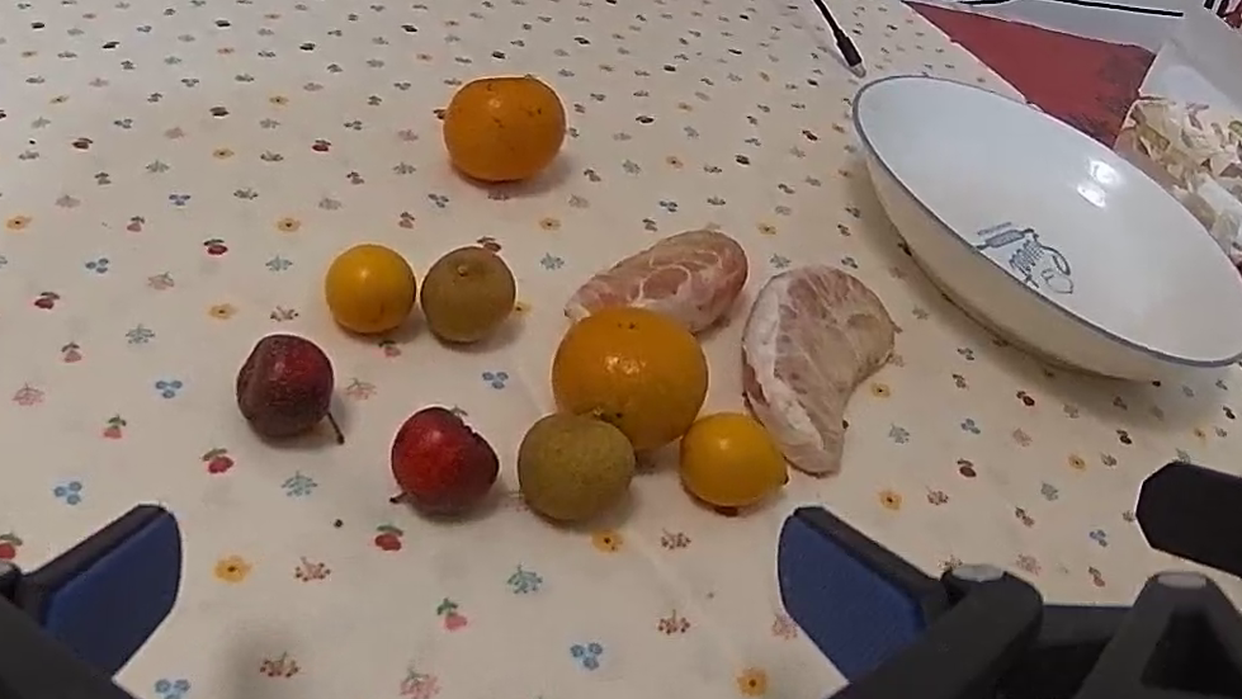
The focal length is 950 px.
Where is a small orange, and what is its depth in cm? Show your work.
Position in the image: (504, 128)
Edges: (444, 129), (565, 129)
Span in the image = 565 - 444 = 121 px
Real span: about 4.2 cm
Depth = focal length * real span / span in the image = 950 * 4.2 / 121 = 33.0 cm
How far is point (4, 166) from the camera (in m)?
0.301
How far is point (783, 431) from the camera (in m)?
0.248
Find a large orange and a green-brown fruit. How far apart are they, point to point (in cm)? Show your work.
Large orange: at (631, 368), depth: about 23.0 cm
Green-brown fruit: at (574, 466), depth: about 21.5 cm
Gap across the image: about 2.6 cm
Depth gap = 23.0 - 21.5 = 1.5 cm
Straight-line distance = sqrt(gap across the image^2 + depth gap^2) = sqrt(2.6^2 + 1.5^2) = 3.0 cm
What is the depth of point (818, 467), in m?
0.248
